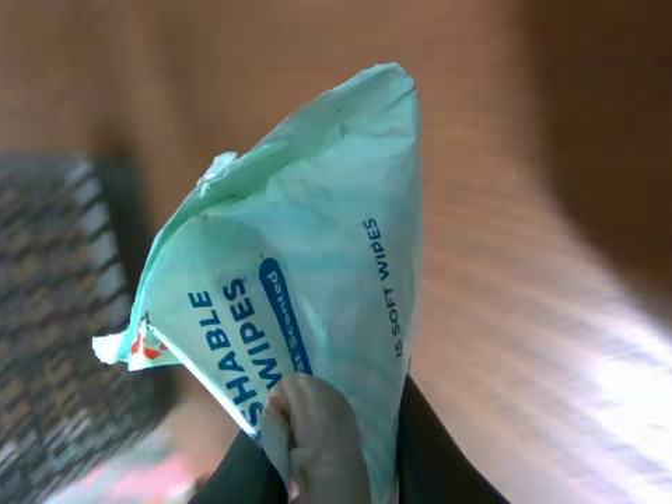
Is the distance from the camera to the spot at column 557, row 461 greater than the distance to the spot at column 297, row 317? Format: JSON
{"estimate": true}
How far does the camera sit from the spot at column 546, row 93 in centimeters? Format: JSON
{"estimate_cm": 11.9}
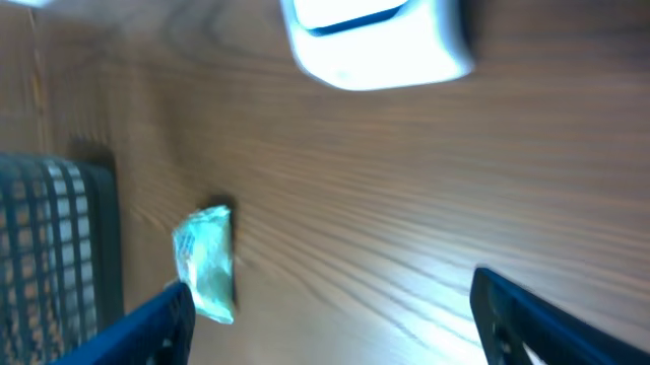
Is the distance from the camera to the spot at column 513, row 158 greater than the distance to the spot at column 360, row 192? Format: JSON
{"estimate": false}
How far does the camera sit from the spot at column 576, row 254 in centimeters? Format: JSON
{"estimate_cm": 18.1}
